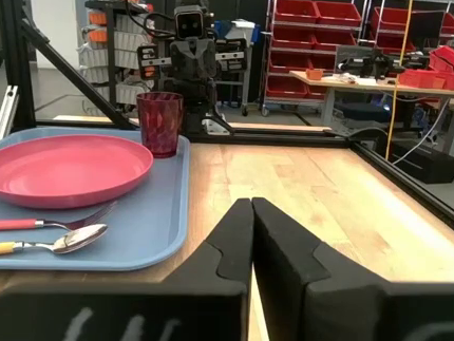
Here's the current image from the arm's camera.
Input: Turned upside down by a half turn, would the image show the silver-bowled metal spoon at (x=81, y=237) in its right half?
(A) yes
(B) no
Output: A
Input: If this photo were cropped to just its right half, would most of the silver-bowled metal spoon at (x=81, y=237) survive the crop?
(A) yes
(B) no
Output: B
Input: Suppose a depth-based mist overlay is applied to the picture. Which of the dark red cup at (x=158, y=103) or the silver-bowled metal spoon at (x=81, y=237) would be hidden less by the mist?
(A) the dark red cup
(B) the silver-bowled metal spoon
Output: B
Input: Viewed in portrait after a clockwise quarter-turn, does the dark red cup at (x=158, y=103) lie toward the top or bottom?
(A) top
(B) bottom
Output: A
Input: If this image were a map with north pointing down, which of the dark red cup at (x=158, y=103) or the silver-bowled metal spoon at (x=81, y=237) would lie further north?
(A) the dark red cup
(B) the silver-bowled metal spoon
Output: B
